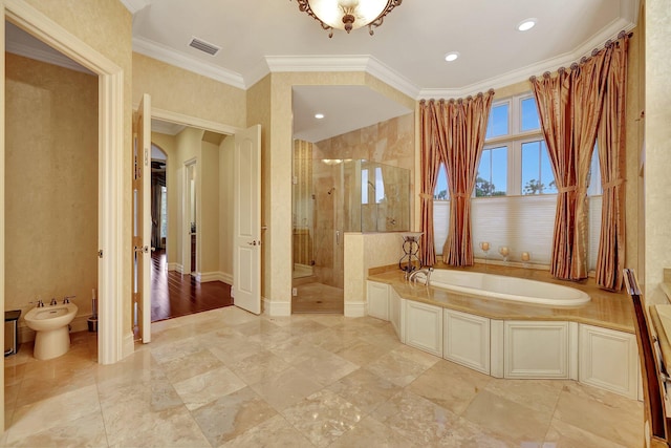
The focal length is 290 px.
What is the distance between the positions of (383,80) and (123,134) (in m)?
2.80

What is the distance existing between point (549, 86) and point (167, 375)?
4.54 m

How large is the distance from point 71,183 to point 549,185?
5.16 m

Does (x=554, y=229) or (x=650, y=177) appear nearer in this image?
(x=650, y=177)

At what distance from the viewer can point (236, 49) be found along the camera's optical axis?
3.10 meters

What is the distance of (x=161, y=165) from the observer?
922cm

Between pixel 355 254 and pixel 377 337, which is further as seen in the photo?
pixel 355 254

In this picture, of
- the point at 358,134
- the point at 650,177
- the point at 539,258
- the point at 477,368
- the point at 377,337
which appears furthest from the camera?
the point at 358,134

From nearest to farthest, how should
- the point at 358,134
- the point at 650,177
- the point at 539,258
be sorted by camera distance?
the point at 650,177, the point at 539,258, the point at 358,134

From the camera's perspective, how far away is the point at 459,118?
382 centimetres

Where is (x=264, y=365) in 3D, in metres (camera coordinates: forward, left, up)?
(2.22, 0.55, -1.09)

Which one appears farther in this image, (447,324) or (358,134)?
(358,134)

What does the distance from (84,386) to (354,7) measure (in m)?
3.21

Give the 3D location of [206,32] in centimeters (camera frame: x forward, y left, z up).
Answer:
(280, 126, 186)

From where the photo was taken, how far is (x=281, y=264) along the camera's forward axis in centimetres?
337

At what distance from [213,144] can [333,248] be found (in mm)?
3287

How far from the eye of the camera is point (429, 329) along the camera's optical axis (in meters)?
2.49

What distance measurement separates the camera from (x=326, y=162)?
4.18m

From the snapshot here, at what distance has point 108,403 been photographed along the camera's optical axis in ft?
5.74

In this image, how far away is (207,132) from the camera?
5.10 metres

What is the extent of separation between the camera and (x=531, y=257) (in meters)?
3.48

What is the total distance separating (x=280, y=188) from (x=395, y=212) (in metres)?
1.67

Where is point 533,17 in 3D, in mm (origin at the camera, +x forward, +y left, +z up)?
(2537, -1740, 1819)
